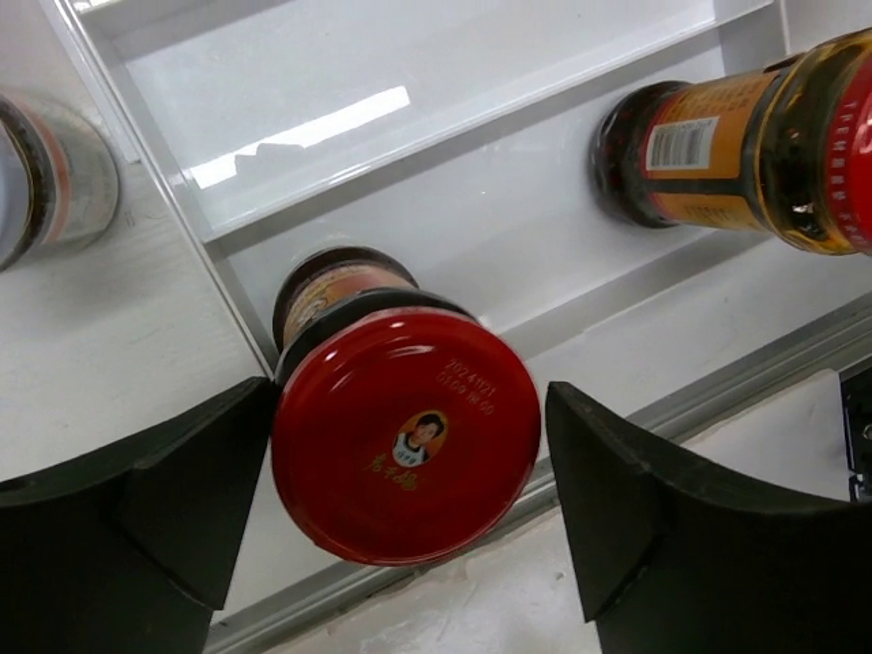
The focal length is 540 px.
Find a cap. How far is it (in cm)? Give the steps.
Position in the image: (406, 428)
Endpoints: (273, 436), (538, 436)
Size in pixels = 538 − 273 = 265 px
Real size ≈ 6.2 cm
Depth = focal length × real size / size in pixels = 540 × 6.2 / 265 = 12.6 cm
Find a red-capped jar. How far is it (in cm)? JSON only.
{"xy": [765, 150], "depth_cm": 16.3}
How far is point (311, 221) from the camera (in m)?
0.235
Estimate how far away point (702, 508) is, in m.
0.065
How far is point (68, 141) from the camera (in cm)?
17.4
